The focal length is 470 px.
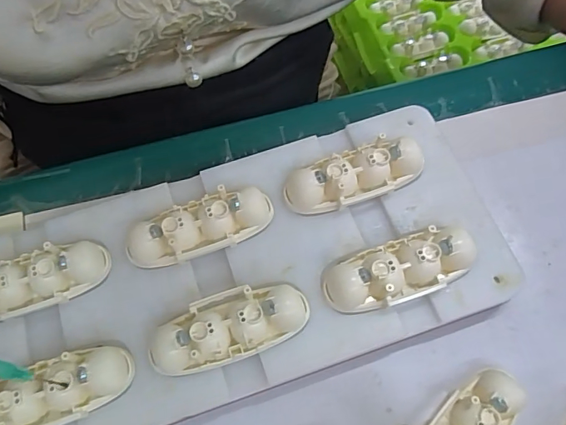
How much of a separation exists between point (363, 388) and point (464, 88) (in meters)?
0.167

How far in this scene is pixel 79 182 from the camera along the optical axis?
23.8 centimetres

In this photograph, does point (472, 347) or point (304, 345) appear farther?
point (472, 347)

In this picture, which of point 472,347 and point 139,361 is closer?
point 139,361

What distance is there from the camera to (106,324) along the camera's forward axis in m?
0.192

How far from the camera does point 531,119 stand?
0.834ft

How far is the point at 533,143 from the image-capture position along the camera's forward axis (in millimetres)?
250

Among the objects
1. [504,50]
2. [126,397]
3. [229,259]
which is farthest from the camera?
[504,50]

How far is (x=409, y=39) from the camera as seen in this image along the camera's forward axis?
0.499m

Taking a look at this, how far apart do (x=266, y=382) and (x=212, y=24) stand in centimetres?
19.0

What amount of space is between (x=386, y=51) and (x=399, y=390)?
14.82 inches

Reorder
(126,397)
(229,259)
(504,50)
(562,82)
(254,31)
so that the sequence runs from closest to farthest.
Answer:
(126,397), (229,259), (562,82), (254,31), (504,50)

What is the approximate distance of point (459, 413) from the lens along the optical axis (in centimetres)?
19.0

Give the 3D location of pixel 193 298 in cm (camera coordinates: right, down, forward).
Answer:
(-3.8, 3.6, 19.7)

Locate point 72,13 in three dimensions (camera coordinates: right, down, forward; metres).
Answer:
(-0.102, -0.096, 0.224)

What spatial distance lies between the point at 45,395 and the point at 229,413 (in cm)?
7.3

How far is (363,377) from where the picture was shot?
20.3 cm

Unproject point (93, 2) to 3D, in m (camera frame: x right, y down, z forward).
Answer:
(-0.092, -0.102, 0.224)

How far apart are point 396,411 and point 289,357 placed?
5.2 centimetres

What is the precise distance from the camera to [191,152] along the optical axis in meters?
0.245

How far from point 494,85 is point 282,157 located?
127 mm

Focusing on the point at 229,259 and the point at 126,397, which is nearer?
the point at 126,397

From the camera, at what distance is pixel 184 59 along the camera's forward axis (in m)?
0.281
